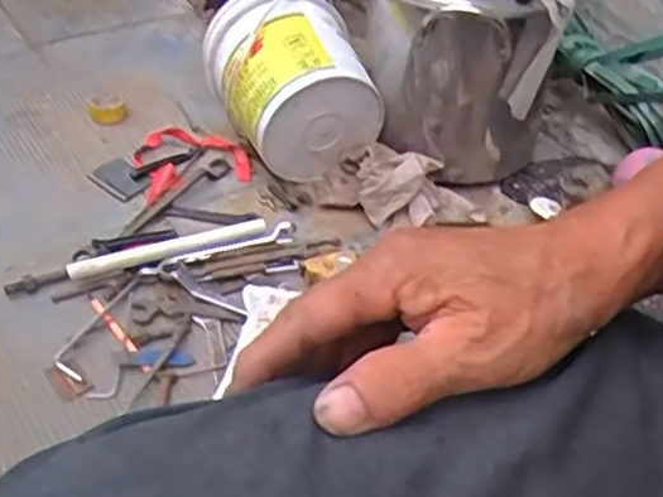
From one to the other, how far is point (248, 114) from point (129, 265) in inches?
9.53

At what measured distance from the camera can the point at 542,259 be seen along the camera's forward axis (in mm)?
278

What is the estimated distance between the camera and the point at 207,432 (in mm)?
252

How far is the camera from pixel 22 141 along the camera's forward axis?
112.4cm

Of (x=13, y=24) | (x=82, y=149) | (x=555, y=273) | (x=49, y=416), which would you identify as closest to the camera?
(x=555, y=273)

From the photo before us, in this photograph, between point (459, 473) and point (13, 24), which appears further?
point (13, 24)

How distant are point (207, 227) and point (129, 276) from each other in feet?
0.412

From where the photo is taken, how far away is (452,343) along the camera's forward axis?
0.862 feet

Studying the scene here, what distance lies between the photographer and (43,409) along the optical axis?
79.2 centimetres

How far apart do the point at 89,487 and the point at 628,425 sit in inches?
7.23

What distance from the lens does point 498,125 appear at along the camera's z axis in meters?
1.066

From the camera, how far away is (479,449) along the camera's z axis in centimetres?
25.5

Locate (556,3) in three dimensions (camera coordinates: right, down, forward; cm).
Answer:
(26.4, -28.8, 91.3)

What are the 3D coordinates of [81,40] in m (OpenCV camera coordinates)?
(-0.388, -0.324, 1.277)

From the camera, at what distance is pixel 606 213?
295mm

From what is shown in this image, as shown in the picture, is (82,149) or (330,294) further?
(82,149)

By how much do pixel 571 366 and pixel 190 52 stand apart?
1.177 meters

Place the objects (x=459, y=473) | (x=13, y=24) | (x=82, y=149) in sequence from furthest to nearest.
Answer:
(x=13, y=24)
(x=82, y=149)
(x=459, y=473)

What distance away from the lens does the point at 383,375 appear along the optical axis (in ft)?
0.845

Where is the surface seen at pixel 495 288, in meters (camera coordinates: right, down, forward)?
(0.057, 0.014, 0.270)

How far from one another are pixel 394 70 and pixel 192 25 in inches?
19.28

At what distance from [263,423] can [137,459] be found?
4.1 cm

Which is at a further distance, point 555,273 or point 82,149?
point 82,149
